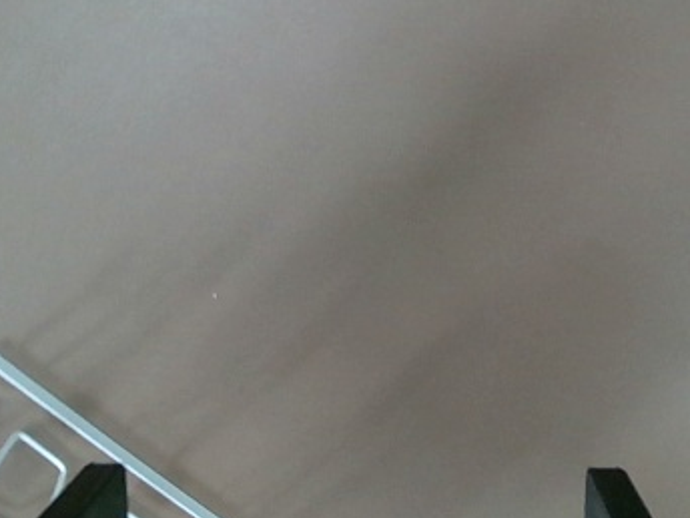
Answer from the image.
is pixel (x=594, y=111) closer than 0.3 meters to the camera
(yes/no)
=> No
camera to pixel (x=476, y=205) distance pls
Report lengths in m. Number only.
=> 0.529
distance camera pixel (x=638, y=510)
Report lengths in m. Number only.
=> 0.131
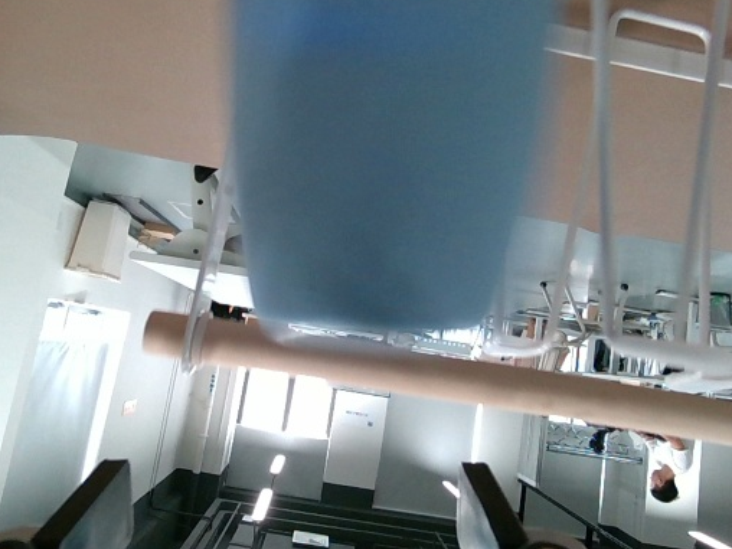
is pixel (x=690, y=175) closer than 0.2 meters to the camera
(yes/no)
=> No
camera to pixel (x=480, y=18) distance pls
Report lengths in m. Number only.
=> 0.100
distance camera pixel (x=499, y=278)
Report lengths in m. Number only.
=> 0.112
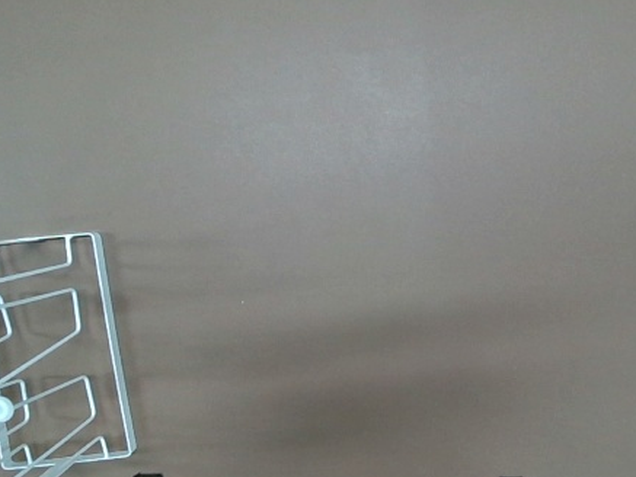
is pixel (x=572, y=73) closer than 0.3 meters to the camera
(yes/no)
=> No
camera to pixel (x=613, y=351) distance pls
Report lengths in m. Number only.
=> 0.527
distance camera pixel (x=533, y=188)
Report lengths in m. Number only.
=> 0.523
